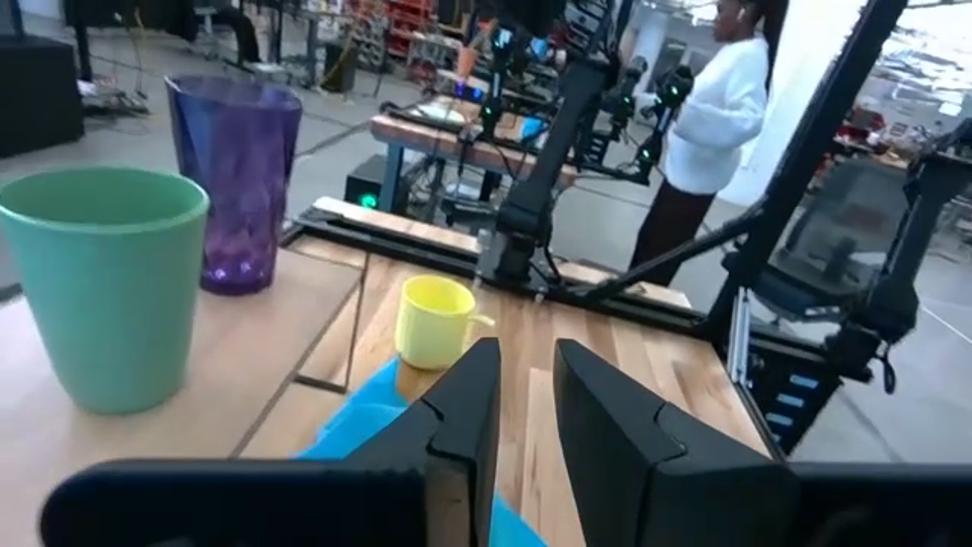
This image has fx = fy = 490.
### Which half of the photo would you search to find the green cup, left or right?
left

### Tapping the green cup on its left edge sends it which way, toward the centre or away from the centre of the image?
toward the centre

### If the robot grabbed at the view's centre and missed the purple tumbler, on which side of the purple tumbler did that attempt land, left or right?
right

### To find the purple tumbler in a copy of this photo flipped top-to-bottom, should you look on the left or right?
left

